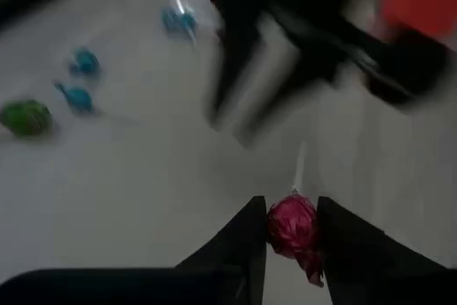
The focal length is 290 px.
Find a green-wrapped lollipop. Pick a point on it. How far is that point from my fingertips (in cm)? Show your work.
Where the fingertips would meet: pixel (296, 212), depth: about 11.0 cm
Green-wrapped lollipop: pixel (25, 118), depth: about 24.3 cm
Forward = object depth - fingertip depth = 24.3 - 11.0 = 13.3 cm
Right of the fingertips: about -21.9 cm
Down from the fingertips: about -5.6 cm
Distance = sqrt(forward^2 + right^2 + down^2) = sqrt(13.3^2 + (-21.9)^2 + (-5.6)^2) = 26.2 cm
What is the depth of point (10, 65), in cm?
31.0
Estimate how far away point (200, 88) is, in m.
0.315
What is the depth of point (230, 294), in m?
0.044
